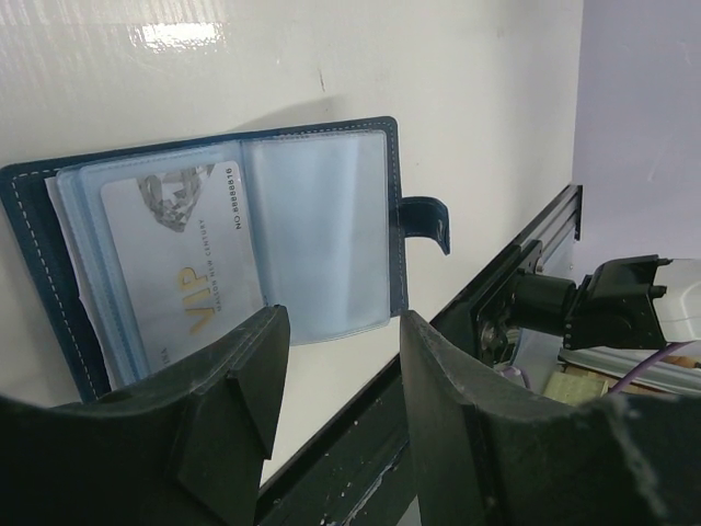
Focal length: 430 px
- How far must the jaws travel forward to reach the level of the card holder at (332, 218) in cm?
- Roughly 5.4 cm
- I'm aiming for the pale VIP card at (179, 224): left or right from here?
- Left
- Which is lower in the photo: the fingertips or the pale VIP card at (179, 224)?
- The fingertips
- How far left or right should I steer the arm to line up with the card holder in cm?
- 0.6 cm to the left
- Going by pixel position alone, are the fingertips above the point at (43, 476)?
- Yes
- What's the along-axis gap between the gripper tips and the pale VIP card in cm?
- Roughly 2.8 cm
